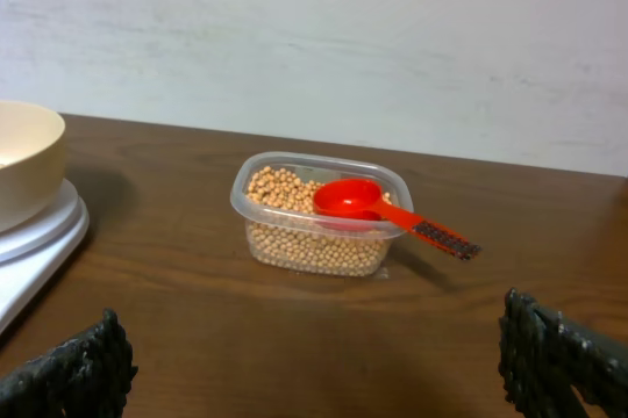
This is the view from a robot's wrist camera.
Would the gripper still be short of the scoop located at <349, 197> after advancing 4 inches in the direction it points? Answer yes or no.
yes
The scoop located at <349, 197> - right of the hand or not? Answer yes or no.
yes
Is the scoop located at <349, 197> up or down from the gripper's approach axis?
down
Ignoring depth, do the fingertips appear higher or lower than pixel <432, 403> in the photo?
higher
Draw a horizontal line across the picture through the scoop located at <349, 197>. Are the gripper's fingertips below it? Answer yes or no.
yes
